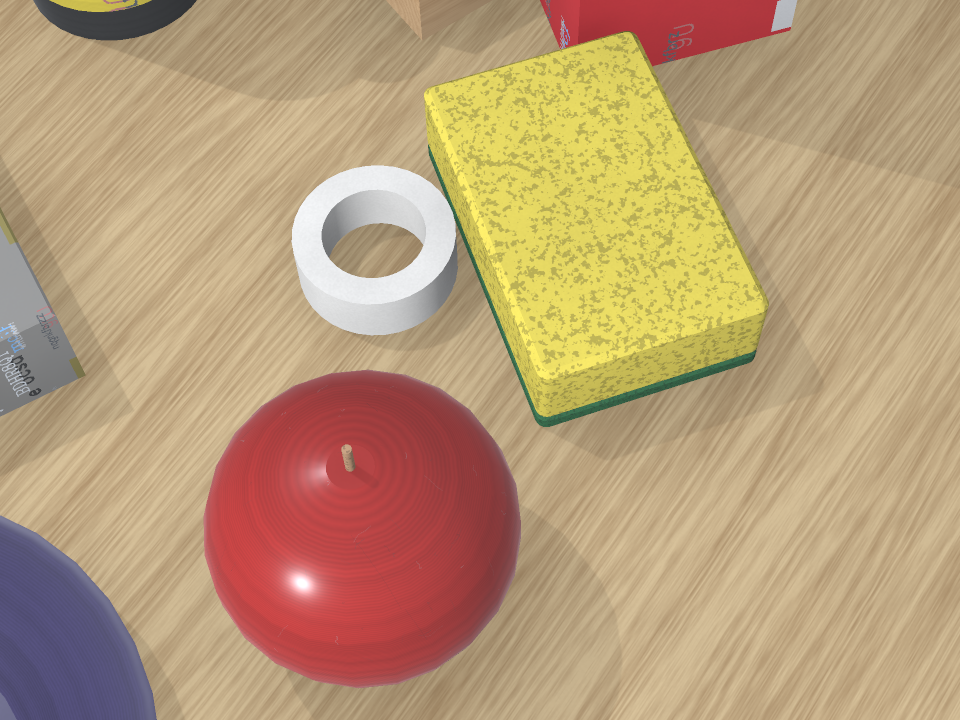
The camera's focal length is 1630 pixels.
(1) does the camera sit more than 62 cm from the sponge located at (592, 228)
Solution: No.
(2) Find the distance between the spot at pixel (343, 560) and the camera. Tell me briefly.
Solution: 39 cm.
(3) Estimate depth: the spot at pixel (433, 319). Tell me briefly.
Solution: It's about 51 cm away.
(4) What distance separates the spot at pixel (617, 147) from the camera? Tell me briefly.
Solution: About 49 cm.
(5) How long would a straight line from the spot at pixel (617, 147) to the sponge located at (592, 228) be? Tell me briefly.
Solution: The distance is about 3 cm.
(6) Camera-to-spot at pixel (708, 374) range? Tell me briefly.
Solution: The camera is 49 cm from the spot at pixel (708, 374).
